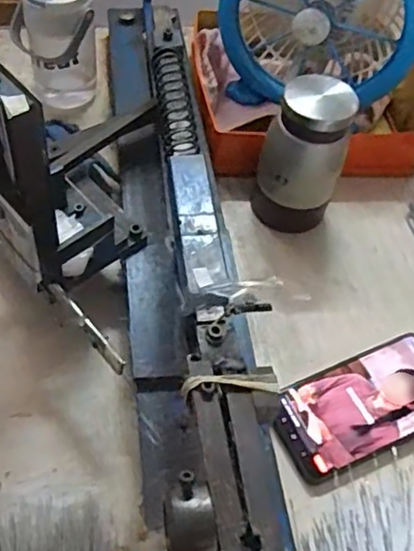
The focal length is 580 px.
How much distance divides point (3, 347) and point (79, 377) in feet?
0.251

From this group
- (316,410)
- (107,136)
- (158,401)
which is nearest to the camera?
(158,401)

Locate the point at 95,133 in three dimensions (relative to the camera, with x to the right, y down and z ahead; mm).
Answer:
(-113, -146, 575)

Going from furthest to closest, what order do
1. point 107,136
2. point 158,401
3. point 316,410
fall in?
1. point 107,136
2. point 316,410
3. point 158,401

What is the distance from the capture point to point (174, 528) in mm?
314

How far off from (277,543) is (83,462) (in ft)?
0.704

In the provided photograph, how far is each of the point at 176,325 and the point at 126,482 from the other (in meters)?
0.127

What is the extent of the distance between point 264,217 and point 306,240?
0.050m

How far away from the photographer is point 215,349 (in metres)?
0.371

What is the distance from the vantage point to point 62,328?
0.537 meters

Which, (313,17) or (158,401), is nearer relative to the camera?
(158,401)

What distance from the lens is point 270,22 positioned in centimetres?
76.2

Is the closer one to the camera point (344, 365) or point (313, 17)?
point (344, 365)

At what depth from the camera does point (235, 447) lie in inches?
13.27

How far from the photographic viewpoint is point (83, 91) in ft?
2.311

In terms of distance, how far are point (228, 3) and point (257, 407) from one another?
497mm

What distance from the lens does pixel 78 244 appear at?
0.457m

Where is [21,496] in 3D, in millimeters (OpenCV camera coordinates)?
(-143, 168, 458)

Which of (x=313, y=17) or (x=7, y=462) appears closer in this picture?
(x=7, y=462)

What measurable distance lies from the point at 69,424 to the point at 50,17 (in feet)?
1.378

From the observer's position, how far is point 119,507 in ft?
1.521

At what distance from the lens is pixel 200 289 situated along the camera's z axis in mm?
385

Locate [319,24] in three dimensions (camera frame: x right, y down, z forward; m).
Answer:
(0.123, -0.273, 0.619)
